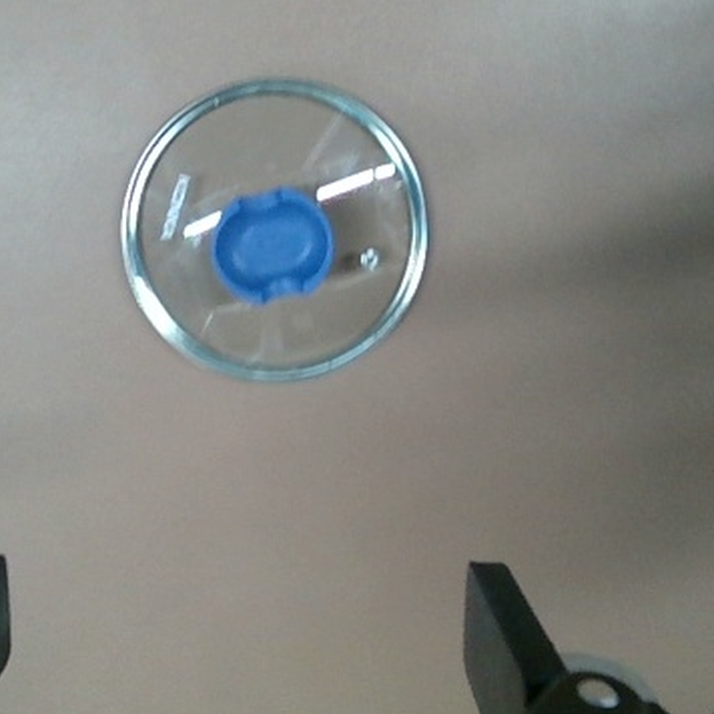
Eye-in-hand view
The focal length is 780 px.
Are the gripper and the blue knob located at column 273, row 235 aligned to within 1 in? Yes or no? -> No.
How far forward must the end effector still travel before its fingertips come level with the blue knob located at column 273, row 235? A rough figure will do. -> 24 cm.
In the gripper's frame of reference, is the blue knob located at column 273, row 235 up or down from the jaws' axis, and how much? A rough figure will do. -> Up by 8 cm.
